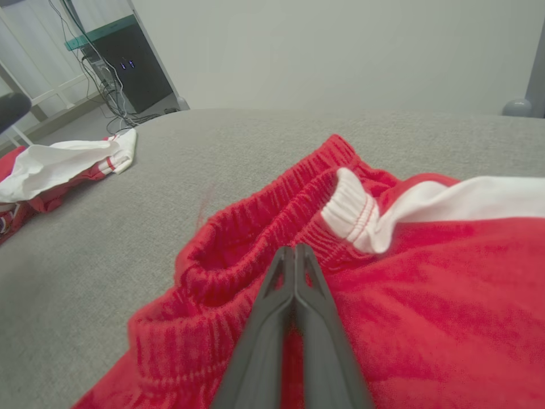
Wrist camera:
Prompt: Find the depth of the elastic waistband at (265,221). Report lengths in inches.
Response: about 5.2 in

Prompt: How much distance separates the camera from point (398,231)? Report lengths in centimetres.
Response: about 11.1 cm

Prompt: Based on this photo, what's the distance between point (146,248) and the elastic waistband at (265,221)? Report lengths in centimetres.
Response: about 10.0 cm

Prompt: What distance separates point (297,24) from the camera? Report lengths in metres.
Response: about 0.600 m

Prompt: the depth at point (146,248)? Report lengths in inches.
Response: about 7.4 in

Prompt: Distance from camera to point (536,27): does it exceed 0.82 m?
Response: nope

